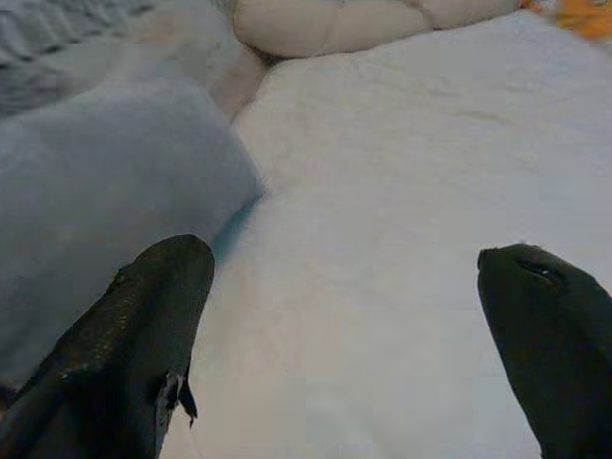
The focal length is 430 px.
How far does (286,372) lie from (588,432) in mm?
313

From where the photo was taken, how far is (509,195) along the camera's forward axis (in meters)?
0.489

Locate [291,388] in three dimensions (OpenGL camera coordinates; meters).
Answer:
(-0.011, -0.130, -0.346)

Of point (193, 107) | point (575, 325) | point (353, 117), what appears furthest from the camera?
point (353, 117)

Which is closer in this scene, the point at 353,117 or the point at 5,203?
the point at 5,203

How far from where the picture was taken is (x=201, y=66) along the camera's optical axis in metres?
0.852

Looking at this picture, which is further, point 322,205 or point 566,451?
point 322,205

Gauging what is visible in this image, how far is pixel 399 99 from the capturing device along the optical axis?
2.595 ft

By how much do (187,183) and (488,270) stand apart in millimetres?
385

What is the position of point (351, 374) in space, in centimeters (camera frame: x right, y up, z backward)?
(3.7, -11.7, -34.3)

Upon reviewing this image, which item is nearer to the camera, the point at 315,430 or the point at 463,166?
the point at 315,430

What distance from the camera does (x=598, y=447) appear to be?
64mm

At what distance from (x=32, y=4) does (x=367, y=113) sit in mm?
514

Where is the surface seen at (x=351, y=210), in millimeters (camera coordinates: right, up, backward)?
(56, 23, -531)

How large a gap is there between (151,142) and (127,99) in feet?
0.177

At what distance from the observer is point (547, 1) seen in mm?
1017

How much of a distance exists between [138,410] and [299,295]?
364mm

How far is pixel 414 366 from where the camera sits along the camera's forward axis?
335 millimetres

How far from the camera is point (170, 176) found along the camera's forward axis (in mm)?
420

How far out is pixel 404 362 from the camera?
1.117 feet

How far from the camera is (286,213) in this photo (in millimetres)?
557

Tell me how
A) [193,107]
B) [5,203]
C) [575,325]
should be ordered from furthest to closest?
[193,107] → [5,203] → [575,325]

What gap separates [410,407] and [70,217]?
29.8 cm
